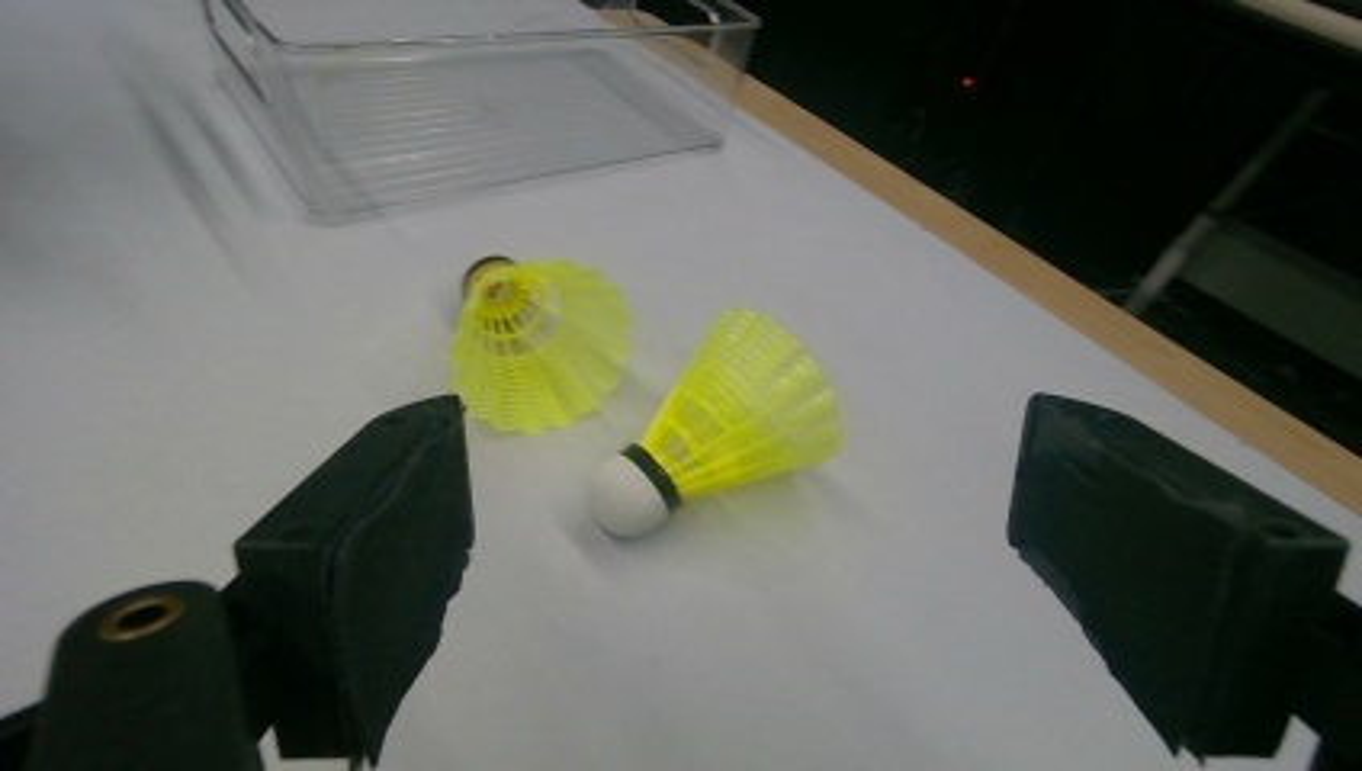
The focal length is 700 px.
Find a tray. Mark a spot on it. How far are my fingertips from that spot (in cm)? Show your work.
Where the fingertips would meet: at (735, 426), depth ~ 11.2 cm
Tray: at (599, 78), depth ~ 35.0 cm
Ahead = object depth - fingertip depth = 35.0 - 11.2 = 23.8 cm
Right of the fingertips ~ -4.9 cm
Down from the fingertips ~ -16.1 cm
Distance = sqrt(ahead**2 + right**2 + down**2) = sqrt(23.8**2 + (-4.9)**2 + (-16.1)**2) = 29.1 cm
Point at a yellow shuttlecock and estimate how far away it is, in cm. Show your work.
Position in the image: (541, 338)
Edge pixels: (527, 432), (552, 261)
Span in the image = sqrt((552 - 527)**2 + (432 - 261)**2) = 173 px
Physical span ~ 6.3 cm
Depth = focal length * physical span / span in the image = 700 * 6.3 / 173 = 25.5 cm
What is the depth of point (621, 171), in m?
0.401
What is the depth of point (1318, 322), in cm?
133.5
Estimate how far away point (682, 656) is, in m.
0.207
